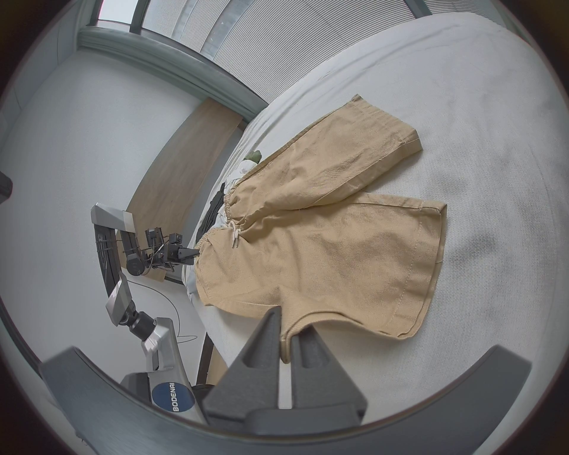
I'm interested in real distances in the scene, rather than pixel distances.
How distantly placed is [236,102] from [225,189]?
107.4cm

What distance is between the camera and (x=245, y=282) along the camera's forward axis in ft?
0.829

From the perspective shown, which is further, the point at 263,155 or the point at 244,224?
the point at 263,155

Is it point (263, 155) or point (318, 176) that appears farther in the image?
point (263, 155)

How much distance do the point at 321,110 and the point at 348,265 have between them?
0.412 m

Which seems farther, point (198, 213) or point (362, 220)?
point (198, 213)

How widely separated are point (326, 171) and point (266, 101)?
4.587ft

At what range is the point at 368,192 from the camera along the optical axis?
0.551 feet

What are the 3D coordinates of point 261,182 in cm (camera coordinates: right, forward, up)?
(-5.5, 37.1, 11.3)

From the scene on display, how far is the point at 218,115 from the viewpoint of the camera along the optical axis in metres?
1.090

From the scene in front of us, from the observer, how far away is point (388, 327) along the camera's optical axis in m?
0.099

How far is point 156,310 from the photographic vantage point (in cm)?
80.8

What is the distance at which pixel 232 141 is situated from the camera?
124.4cm

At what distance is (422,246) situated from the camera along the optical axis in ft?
0.338

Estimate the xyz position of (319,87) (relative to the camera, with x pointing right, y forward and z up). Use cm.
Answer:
(13.2, 43.3, 51.6)

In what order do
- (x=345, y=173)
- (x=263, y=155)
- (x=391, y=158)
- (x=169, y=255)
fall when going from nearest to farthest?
(x=391, y=158)
(x=345, y=173)
(x=169, y=255)
(x=263, y=155)

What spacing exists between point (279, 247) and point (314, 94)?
549mm

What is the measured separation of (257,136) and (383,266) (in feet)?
2.767

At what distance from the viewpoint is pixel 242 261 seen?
285 millimetres

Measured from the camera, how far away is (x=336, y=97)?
32.1 centimetres

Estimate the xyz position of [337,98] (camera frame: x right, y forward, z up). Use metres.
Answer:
(0.139, 0.314, 0.339)

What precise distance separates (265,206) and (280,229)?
50 millimetres

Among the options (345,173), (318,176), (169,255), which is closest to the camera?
(345,173)
